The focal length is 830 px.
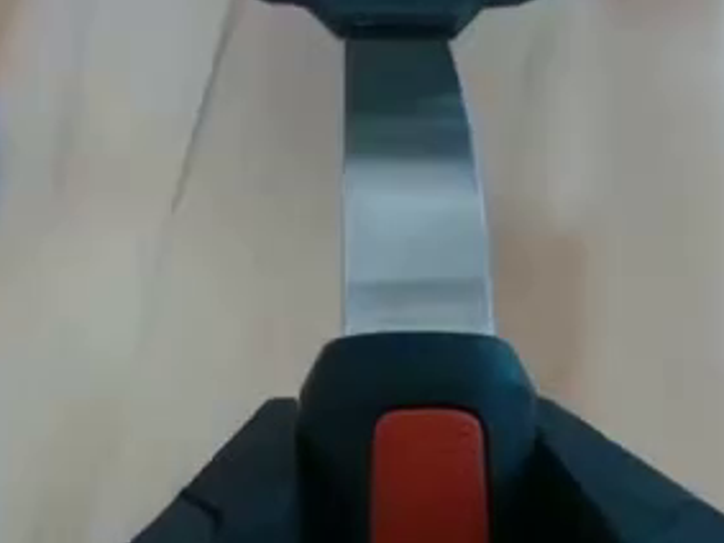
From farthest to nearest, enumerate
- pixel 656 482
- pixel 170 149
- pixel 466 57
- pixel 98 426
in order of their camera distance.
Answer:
pixel 466 57 > pixel 170 149 > pixel 98 426 > pixel 656 482

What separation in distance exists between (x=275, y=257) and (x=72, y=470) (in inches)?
2.12

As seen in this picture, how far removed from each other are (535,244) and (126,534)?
98 millimetres

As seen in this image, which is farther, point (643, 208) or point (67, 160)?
point (643, 208)

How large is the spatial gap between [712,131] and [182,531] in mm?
171

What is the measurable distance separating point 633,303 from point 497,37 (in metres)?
0.070

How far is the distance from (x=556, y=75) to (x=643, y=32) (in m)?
0.030

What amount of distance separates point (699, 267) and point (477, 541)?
0.398 ft

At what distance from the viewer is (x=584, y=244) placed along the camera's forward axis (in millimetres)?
177

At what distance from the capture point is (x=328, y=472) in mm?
84

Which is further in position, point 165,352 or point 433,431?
point 165,352

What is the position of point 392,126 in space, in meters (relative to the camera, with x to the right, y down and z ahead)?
(0.004, -0.018, 0.107)

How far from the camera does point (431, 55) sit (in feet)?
0.368

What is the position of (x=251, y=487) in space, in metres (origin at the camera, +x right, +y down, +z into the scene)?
(-0.010, 0.021, 0.078)

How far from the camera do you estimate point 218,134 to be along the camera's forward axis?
170 millimetres

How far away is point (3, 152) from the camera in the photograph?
0.522 ft

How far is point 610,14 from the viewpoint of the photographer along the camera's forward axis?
20.7 centimetres

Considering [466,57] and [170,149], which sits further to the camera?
[466,57]

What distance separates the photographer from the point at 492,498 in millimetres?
82

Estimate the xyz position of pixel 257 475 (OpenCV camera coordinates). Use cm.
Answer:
(-1.0, 2.0, 8.1)

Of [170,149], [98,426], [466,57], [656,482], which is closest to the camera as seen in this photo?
[656,482]

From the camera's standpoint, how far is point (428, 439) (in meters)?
0.083

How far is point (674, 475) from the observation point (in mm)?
160
